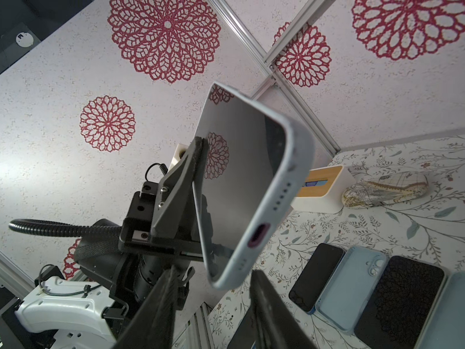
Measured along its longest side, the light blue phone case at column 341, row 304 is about 15.2 cm.
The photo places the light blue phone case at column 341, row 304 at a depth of 35.1 cm.
